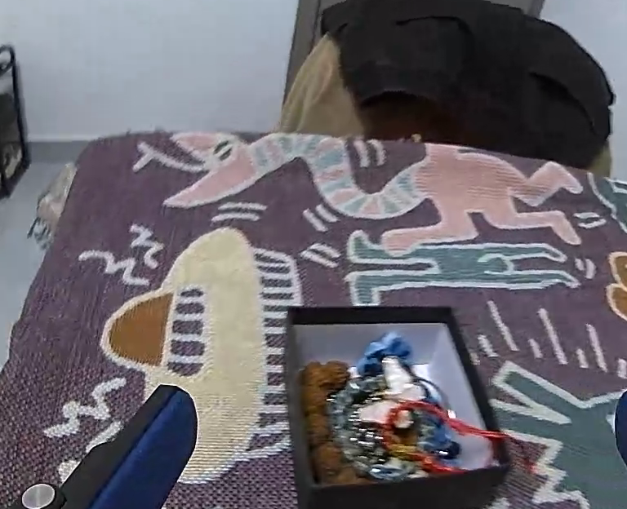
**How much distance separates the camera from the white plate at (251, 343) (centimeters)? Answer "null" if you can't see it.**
null

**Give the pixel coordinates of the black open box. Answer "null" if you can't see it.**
(399, 499)

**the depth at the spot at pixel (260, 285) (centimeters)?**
38 centimeters.

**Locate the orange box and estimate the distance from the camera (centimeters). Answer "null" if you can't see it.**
null

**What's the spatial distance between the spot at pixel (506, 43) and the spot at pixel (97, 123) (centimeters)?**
152 centimeters.

